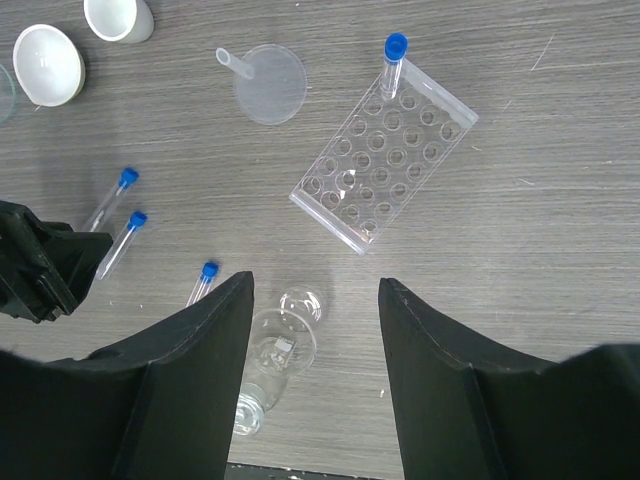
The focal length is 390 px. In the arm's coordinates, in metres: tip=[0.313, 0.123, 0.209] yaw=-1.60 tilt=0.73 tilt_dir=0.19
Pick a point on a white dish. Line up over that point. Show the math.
White dish: at (48, 62)
Where the gripper would land: (360, 225)
Offset right in the image ≈ -0.275 m
Offset up in the image ≈ 0.138 m
Image right, in the arm's axes = (cos(yaw), sin(yaw)) = (cos(-1.60), sin(-1.60)) = (-0.029, -1.000)
Image up, in the arm's axes = (-sin(yaw), cos(yaw)) = (1.000, -0.029)
Move = offset right · image right + offset up · image up = -0.275 · (-0.029, -1.000) + 0.138 · (1.000, -0.029) = (0.146, 0.271) m
Goal = tip + move = (0.313, 0.123) + (0.146, 0.271) = (0.459, 0.394) m
Length of the move = √(0.146² + 0.271²) = 0.308 m
Lined up before the move (within 0.02 m)? 0.308 ≥ 0.02, so no
